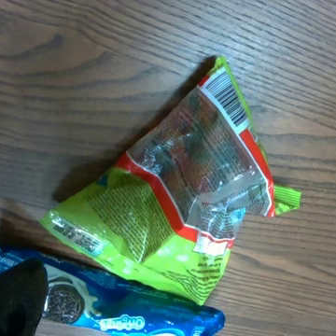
| the green bag seen at (181, 195) horizontal side vs hand | Left |
| forward distance from the jaw tips along the gripper's pointing direction to the green bag seen at (181, 195) | 9.8 cm |
